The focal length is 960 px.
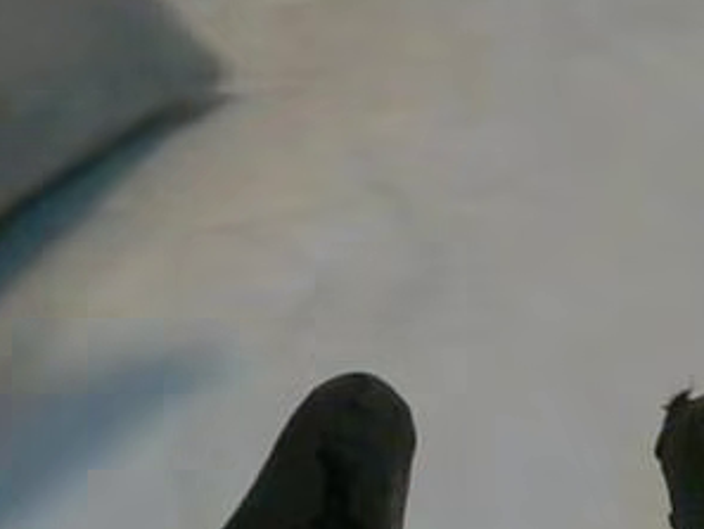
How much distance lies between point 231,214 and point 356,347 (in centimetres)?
11.0

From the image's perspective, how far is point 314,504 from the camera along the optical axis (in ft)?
0.247

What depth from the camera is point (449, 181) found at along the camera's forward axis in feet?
1.367

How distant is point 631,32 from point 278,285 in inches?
9.78

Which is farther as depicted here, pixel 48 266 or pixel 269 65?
pixel 269 65

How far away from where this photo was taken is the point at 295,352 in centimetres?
34.5

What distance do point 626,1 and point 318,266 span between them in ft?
0.859

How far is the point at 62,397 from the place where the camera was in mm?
346

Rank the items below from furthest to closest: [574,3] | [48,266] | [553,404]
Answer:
[574,3], [48,266], [553,404]

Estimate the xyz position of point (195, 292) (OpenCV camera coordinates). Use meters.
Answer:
(-0.060, 0.012, 0.383)

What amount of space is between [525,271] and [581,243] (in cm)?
2.7

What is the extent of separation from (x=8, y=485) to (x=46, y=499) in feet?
0.052

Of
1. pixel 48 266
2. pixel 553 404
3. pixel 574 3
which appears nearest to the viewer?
pixel 553 404

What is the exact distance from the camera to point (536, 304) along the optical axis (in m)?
0.343

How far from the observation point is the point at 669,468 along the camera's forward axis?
0.090m

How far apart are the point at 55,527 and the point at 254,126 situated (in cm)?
24.0

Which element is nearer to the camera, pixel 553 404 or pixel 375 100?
pixel 553 404

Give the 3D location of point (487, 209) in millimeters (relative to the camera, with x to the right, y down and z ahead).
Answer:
(57, -22, 396)

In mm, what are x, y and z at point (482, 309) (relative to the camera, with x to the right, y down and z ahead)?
(48, 17, 347)

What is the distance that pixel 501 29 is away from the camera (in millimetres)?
526

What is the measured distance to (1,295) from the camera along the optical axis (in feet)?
1.311

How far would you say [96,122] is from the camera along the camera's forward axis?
0.444 meters

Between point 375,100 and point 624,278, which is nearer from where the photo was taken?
point 624,278
